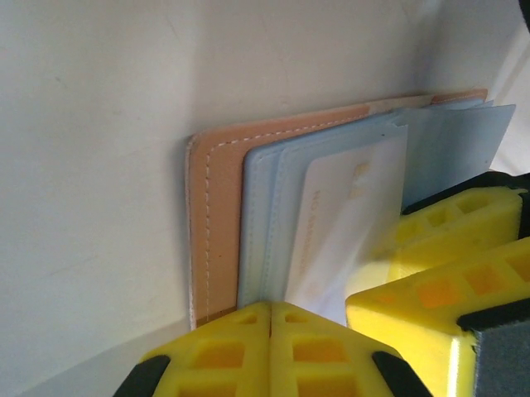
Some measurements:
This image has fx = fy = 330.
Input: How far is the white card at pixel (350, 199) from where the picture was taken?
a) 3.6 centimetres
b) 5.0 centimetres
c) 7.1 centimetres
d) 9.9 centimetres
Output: d
